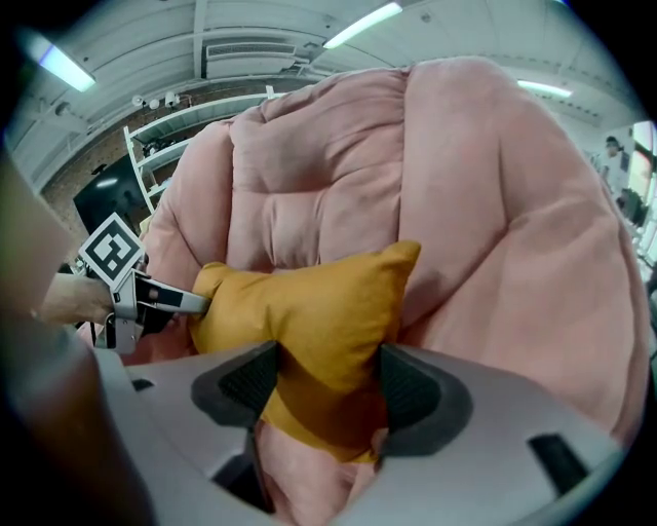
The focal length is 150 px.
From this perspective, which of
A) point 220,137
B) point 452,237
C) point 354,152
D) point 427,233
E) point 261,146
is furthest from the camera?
point 220,137

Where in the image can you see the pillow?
(308, 309)

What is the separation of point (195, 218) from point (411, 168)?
385mm

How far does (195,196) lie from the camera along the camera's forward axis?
24.5cm

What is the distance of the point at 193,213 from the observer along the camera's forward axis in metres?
0.25

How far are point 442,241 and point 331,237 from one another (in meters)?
0.14

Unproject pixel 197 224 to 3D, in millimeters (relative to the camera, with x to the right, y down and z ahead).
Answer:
(-274, -84, 258)

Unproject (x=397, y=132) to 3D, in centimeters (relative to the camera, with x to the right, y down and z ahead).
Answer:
(9.3, -18.4, 16.5)

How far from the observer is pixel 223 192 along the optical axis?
0.920 feet

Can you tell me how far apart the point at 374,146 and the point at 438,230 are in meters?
0.15

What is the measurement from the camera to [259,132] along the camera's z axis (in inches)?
8.44

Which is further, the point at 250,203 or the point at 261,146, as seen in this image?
the point at 250,203

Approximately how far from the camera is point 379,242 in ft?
0.59

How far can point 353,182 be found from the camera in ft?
0.65

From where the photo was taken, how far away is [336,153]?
193 millimetres

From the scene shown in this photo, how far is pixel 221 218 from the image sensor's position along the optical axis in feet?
0.94

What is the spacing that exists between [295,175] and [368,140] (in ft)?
0.41
